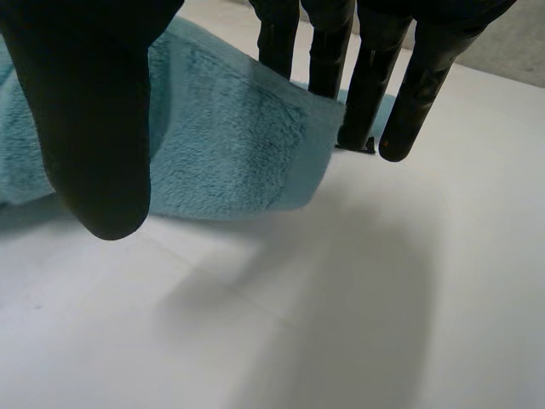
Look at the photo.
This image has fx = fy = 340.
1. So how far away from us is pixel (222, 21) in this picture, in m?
0.589 m
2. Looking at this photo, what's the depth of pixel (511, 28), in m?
0.472 m
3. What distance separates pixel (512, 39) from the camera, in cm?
47.8 cm
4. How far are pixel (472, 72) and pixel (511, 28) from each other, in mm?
69 mm
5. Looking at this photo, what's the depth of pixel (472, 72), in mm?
509 mm
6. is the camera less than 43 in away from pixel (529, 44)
yes
